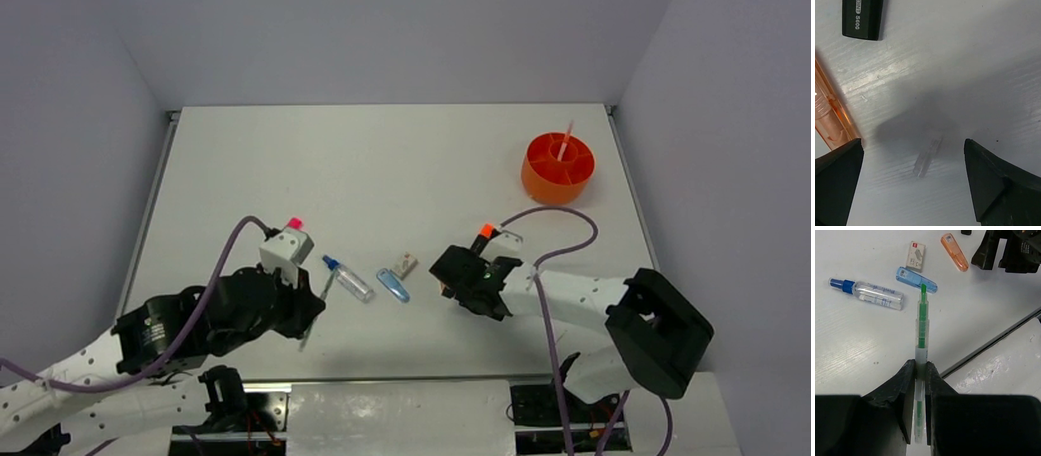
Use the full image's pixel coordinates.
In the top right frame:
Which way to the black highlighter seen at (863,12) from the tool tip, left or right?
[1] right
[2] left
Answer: 2
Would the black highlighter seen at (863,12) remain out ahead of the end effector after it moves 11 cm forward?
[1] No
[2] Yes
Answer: 1
